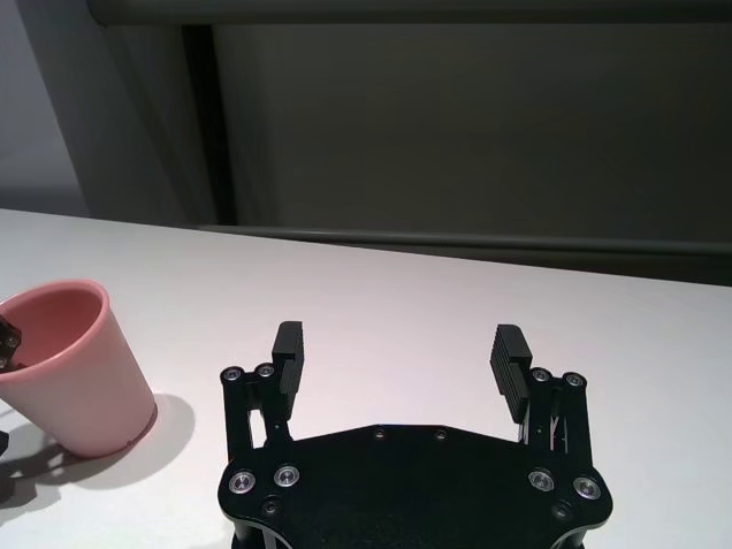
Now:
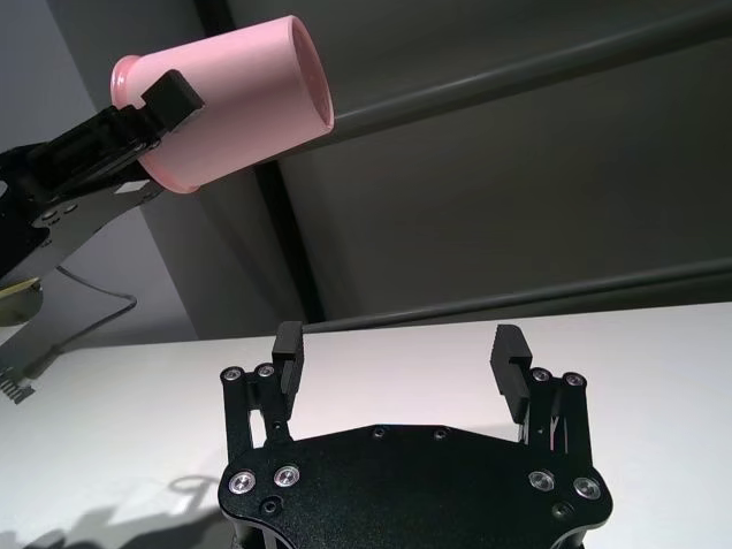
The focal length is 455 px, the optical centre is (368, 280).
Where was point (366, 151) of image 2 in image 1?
[319, 44]
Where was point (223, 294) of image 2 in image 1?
[128, 171]
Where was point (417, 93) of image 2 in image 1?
out of view
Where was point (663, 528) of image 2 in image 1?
hidden
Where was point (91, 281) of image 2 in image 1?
out of view
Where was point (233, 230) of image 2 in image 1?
[148, 98]
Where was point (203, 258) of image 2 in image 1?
[107, 122]
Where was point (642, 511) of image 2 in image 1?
hidden
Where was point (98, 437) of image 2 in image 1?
out of view
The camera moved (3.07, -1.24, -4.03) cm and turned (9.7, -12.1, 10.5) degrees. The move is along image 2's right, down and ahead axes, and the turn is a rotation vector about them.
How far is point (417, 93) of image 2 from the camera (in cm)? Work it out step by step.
Match in image 1: out of view, so can't triangulate
Estimated depth ≈ 65.6 cm
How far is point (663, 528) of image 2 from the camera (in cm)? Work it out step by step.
Match in image 1: hidden, so can't triangulate
Estimated depth ≈ 23.2 cm
